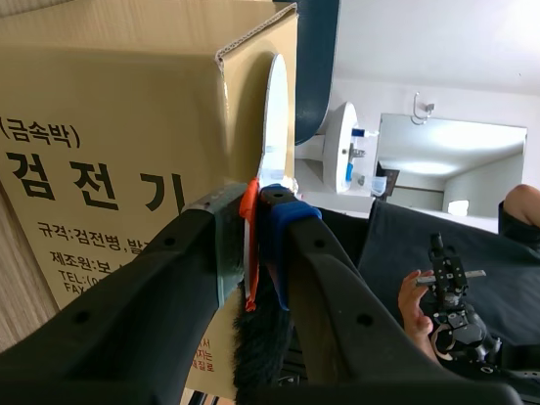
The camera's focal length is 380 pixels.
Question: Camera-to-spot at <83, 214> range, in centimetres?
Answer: 15.0

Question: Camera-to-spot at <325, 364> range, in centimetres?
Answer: 6.8

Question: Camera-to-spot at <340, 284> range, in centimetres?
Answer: 7.0

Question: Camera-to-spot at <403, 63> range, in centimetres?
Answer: 217.2

